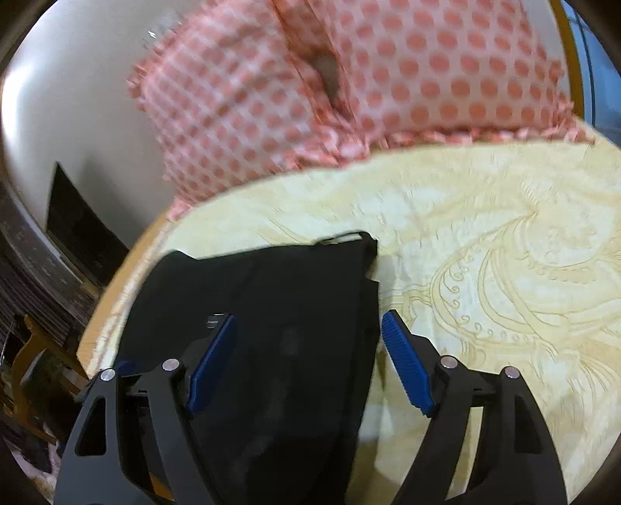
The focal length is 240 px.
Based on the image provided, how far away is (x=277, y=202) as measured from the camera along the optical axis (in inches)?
13.56

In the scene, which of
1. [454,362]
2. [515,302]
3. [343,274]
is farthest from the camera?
[343,274]

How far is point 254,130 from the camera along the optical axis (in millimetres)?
376

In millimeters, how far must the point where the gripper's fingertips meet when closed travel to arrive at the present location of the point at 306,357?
32

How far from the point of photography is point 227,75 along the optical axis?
327mm

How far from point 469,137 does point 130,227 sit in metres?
1.290

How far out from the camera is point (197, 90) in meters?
0.353

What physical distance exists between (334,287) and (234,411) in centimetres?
11.3

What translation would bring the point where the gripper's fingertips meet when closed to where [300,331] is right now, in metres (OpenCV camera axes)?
(-0.008, 0.015, 0.029)

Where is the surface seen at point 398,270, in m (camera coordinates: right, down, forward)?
(0.068, 0.012, 0.180)

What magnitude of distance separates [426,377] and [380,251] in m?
0.143

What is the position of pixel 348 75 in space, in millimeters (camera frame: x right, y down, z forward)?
(61, -287, 304)

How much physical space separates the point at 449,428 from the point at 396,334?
0.056 meters

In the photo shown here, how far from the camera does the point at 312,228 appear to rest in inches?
10.56

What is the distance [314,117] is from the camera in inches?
14.12

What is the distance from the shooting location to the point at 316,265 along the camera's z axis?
195 mm

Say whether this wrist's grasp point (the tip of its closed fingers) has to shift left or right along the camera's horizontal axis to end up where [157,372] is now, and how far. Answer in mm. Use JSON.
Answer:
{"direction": "left", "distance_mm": 55}

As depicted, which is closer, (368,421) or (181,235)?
(368,421)

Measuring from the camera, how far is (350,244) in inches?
7.52

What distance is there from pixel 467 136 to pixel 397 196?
16.6cm

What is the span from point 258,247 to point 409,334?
0.730 feet

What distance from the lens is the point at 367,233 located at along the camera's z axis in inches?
8.81

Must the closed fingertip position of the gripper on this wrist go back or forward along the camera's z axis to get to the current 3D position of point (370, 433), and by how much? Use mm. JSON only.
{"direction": "back", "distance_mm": 20}

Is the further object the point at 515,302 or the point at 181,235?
the point at 181,235

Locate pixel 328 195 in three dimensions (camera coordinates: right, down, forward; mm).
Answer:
(22, -76, 301)

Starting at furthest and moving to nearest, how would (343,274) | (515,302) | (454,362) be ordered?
(343,274)
(515,302)
(454,362)

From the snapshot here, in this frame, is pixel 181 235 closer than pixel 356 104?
No
